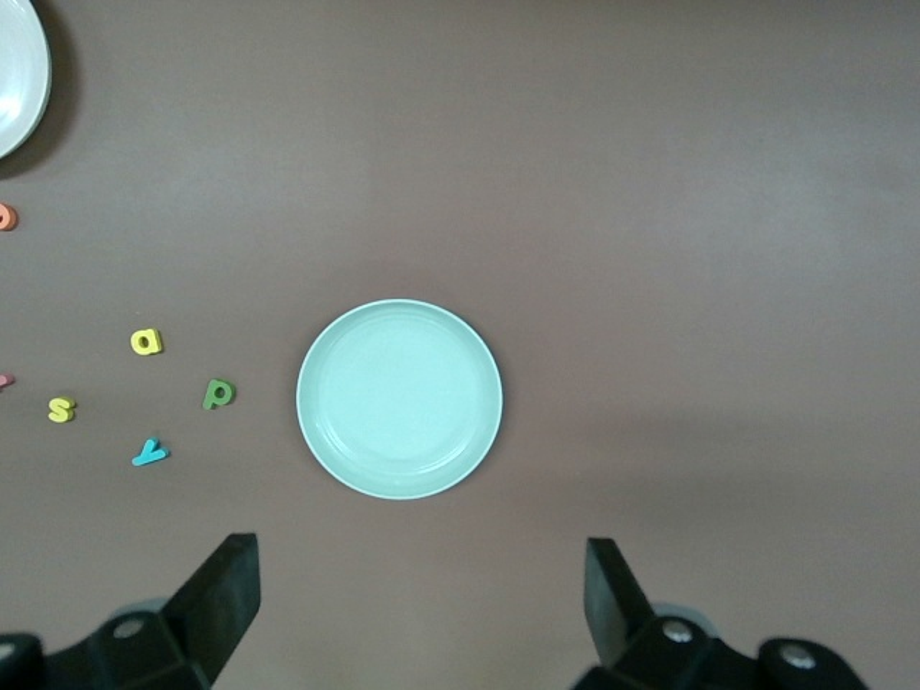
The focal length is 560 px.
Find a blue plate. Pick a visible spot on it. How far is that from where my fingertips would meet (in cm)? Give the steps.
Where the fingertips would meet: at (427, 549), depth ≈ 16.4 cm
Blue plate: at (397, 384), depth ≈ 55.6 cm
Forward = object depth - fingertip depth = 55.6 - 16.4 = 39.2 cm
Right of the fingertips ≈ -5.5 cm
Down from the fingertips ≈ -2.3 cm
Straight-line distance = √(forward² + right² + down²) = √(39.2² + (-5.5)² + (-2.3)²) = 39.7 cm
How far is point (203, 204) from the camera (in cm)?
53.5
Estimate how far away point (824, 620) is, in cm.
60.2
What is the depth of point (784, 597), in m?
0.597
